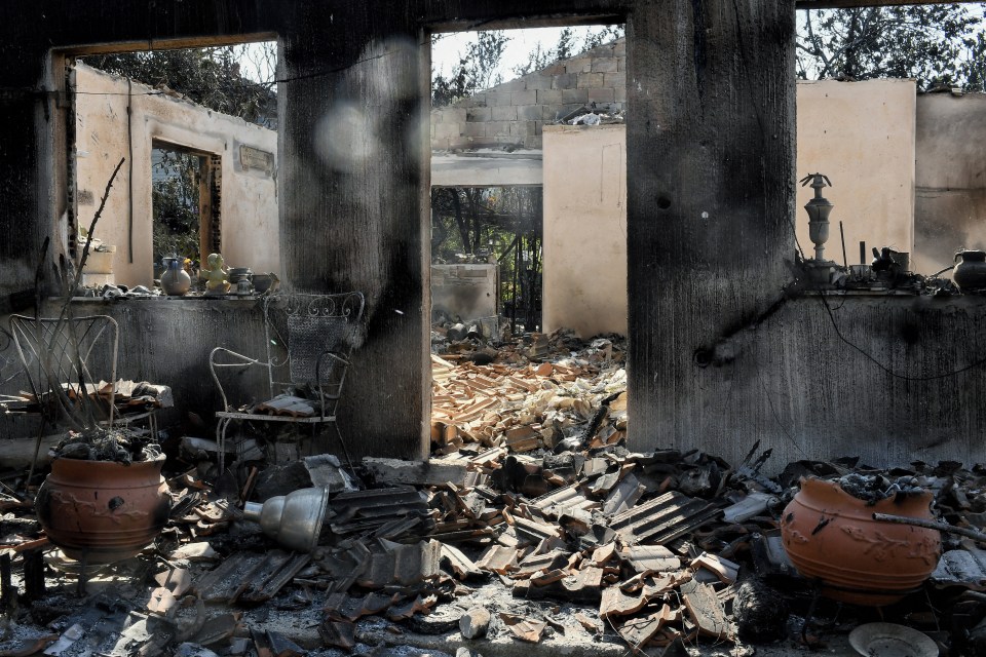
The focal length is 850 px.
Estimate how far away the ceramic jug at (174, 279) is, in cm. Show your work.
Endpoints: (175, 257), (175, 296)
True size ≈ 28.6 cm
Size in pixels = 296 - 257 = 39 px
Distance from the camera = focal length · true size / size in pixels = 850 · 28.6 / 39 = 623.3 cm
